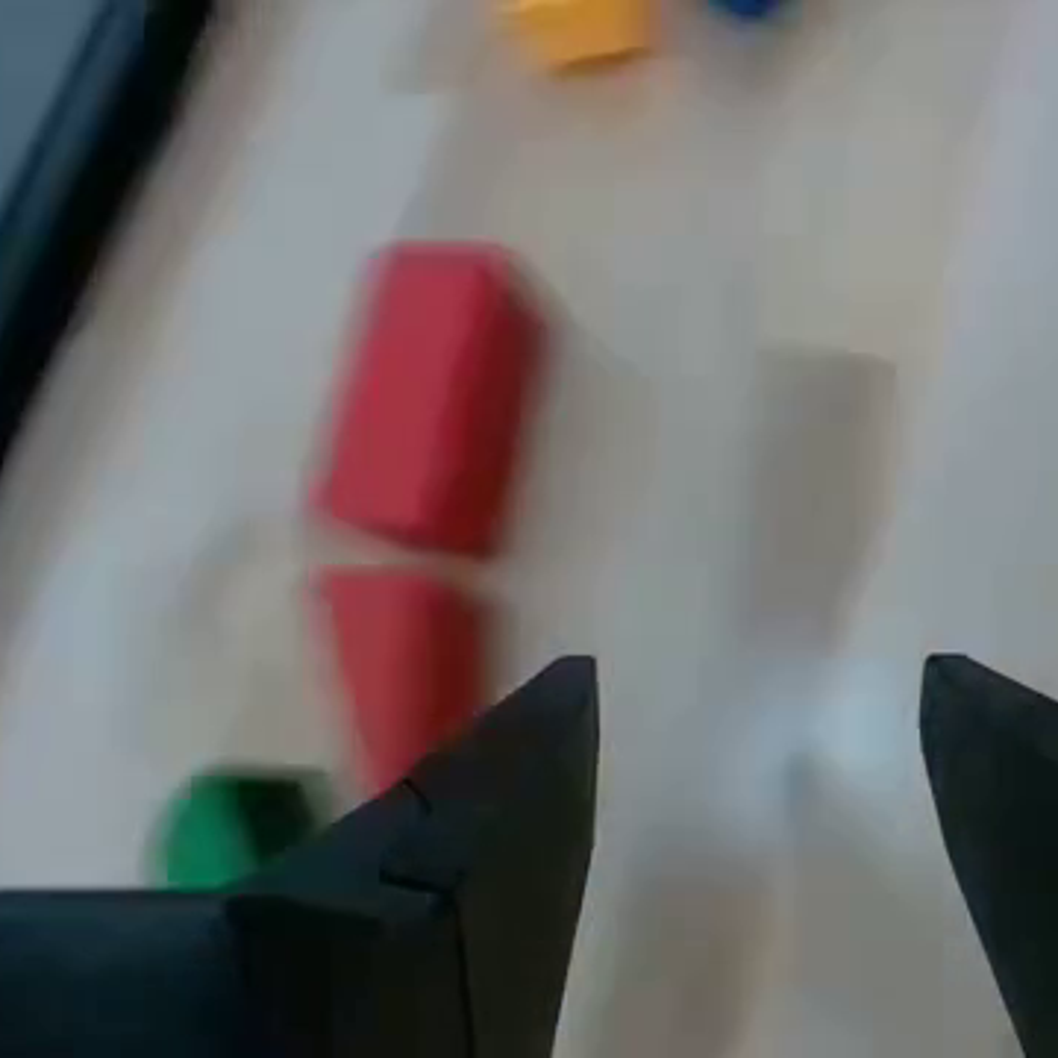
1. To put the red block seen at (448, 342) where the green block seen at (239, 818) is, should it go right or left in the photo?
left
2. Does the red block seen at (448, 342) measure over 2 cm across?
yes
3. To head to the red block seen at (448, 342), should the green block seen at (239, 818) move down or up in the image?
up
